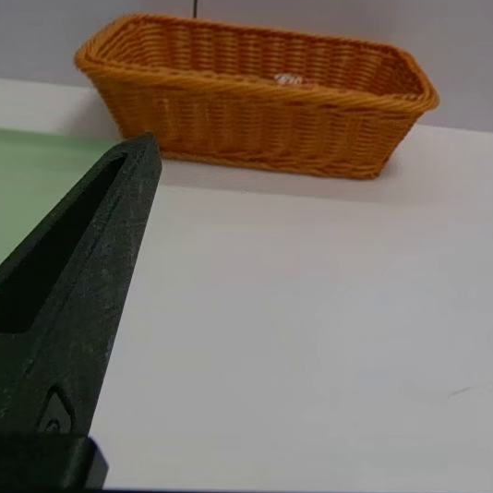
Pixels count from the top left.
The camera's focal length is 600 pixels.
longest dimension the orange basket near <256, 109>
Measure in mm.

255

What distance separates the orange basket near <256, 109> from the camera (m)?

0.467

